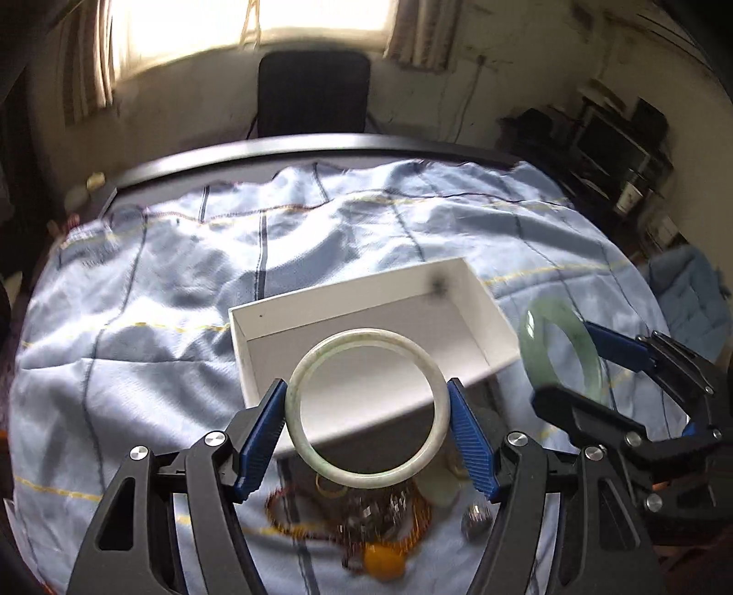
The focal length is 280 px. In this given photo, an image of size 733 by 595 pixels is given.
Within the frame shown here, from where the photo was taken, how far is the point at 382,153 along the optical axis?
0.417 metres

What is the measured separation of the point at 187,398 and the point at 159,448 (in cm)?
4.5

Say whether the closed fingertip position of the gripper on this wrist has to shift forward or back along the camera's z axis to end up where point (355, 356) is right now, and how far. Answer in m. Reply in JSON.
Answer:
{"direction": "forward", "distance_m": 0.077}

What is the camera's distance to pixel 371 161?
39.6 cm

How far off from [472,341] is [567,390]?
0.142m

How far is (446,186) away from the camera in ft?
1.279

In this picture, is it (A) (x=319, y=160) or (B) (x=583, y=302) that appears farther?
(A) (x=319, y=160)

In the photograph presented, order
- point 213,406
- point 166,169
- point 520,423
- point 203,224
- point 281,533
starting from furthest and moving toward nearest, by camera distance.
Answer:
point 166,169 > point 203,224 > point 520,423 > point 213,406 > point 281,533

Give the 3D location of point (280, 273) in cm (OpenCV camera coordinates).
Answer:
(-7.5, -3.3, 23.1)

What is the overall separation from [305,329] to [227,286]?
3.11 inches

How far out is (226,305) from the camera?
21.1 cm

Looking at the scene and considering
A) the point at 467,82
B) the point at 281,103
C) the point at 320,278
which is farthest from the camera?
the point at 467,82

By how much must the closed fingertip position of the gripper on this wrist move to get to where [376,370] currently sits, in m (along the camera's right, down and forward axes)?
(0.007, 0.008, 0.073)

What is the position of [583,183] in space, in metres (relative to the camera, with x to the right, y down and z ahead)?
(0.866, -0.514, 0.794)

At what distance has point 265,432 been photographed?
0.283 feet

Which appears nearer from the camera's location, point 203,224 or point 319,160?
point 203,224

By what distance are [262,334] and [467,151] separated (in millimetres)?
522

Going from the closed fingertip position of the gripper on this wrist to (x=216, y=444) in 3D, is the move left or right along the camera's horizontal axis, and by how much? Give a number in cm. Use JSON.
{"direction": "left", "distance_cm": 4.6}

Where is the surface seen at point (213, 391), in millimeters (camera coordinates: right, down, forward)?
(-110, 57, 174)

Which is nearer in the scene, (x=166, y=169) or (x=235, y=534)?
(x=235, y=534)

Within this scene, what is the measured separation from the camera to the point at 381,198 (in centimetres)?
33.3

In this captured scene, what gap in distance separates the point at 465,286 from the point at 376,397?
0.381 ft

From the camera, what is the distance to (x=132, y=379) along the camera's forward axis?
15.5 centimetres

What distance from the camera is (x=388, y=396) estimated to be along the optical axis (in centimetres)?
19.4

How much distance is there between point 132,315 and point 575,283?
0.490 metres

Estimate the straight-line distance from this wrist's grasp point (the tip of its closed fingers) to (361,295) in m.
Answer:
0.095

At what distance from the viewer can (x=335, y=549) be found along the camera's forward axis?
13.2cm
